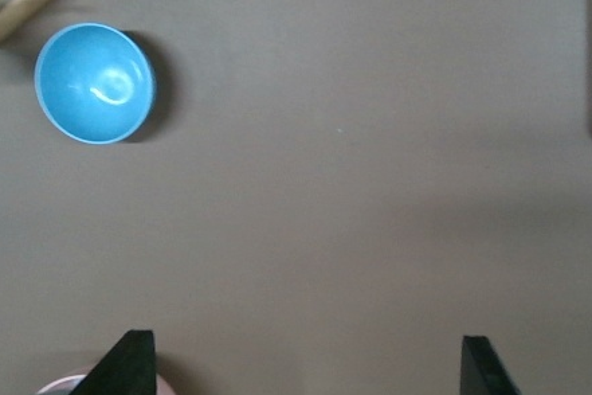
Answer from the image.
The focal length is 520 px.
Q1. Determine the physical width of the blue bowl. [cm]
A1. 13.3 centimetres

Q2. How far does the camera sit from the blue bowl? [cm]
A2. 62.3 centimetres

